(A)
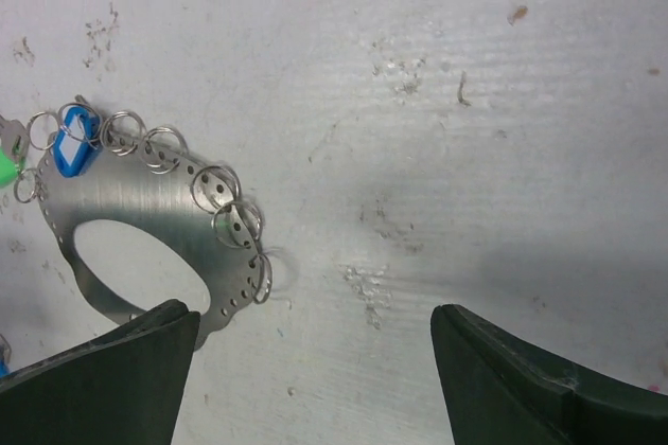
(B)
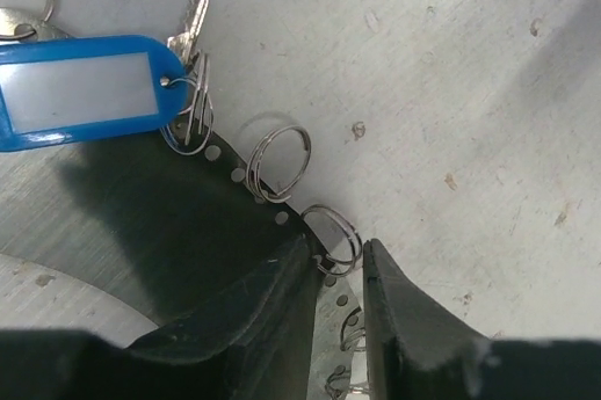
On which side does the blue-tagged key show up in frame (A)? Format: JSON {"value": "left"}
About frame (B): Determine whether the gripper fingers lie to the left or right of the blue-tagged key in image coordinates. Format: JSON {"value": "right"}
